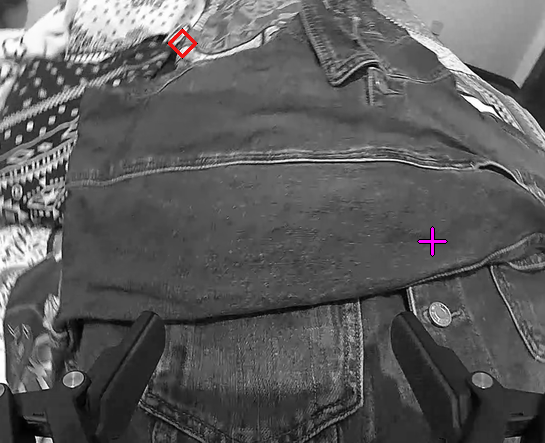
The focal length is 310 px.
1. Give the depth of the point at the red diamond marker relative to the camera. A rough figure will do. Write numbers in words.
Thirty-six centimetres.
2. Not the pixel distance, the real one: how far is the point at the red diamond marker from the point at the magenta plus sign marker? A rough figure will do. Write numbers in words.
Thirty-nine centimetres.
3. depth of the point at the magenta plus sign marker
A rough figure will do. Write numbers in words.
Eighteen centimetres.
